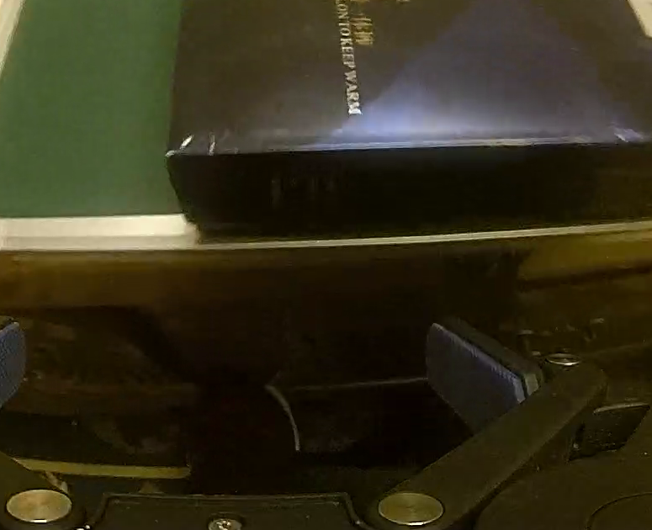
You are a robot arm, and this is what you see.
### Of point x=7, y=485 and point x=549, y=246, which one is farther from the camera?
point x=549, y=246

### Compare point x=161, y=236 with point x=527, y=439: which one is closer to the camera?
point x=527, y=439

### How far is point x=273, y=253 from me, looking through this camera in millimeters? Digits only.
246

